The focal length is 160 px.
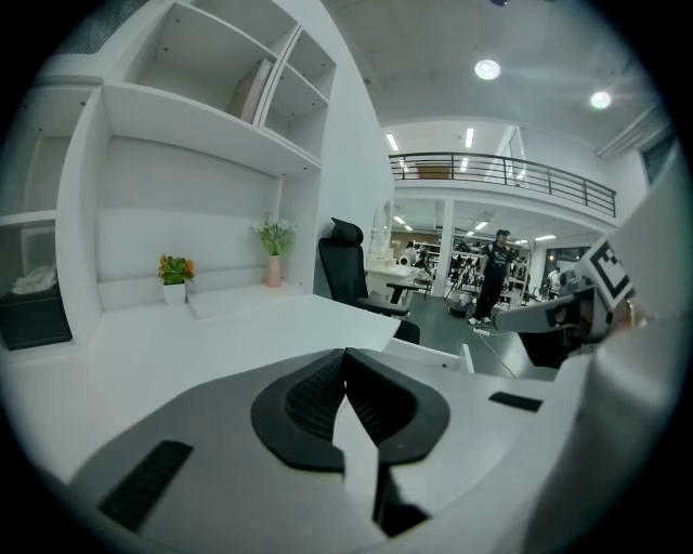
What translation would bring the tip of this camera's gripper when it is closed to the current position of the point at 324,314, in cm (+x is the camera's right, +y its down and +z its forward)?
(-6.9, 7.0, 37.4)

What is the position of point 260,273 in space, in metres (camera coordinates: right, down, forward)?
(-0.372, -0.003, 0.677)

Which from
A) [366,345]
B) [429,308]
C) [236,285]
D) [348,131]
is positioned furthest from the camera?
[429,308]

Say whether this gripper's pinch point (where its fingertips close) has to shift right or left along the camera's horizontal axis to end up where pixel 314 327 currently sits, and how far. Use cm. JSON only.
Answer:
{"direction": "left", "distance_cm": 8.3}

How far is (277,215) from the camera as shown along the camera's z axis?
2.314ft

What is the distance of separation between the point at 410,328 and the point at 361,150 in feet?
5.038

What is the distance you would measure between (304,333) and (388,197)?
2.283m

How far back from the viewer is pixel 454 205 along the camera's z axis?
11.252ft

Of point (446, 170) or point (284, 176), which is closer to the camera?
point (284, 176)

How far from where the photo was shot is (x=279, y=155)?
461 mm

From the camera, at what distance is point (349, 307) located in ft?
1.842

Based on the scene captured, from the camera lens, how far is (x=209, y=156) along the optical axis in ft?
1.274

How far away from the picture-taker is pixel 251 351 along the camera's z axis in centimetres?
27.0

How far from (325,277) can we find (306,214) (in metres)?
0.567

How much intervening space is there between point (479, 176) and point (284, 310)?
5.076 meters

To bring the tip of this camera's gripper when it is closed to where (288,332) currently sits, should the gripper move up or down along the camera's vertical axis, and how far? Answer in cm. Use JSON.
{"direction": "down", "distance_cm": 8.4}

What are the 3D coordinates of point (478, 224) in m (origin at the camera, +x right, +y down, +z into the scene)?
(3.587, -1.328, 3.559)

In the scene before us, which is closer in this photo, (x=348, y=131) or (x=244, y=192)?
(x=244, y=192)

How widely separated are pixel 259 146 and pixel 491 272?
10.780ft

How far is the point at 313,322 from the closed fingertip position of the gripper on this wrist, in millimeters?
332

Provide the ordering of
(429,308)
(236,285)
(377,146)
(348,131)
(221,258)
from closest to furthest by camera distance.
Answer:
(221,258)
(236,285)
(348,131)
(377,146)
(429,308)

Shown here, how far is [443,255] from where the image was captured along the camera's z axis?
11.815ft

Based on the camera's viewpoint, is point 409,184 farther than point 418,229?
No

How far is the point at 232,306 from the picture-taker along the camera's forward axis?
0.423 m

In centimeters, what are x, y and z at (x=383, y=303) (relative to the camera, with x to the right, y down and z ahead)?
(17.8, 13.4, 71.5)

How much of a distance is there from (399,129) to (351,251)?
4671mm

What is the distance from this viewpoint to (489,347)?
1.543 metres
